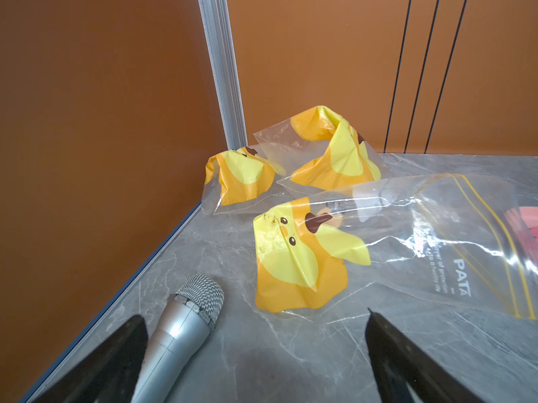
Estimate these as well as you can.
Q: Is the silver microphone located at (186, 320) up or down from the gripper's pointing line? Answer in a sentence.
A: The gripper should go down.
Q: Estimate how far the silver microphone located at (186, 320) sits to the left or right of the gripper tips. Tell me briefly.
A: Just about 0.056 metres left.
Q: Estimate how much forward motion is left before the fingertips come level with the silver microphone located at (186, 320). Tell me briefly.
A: Close to 0.057 metres.
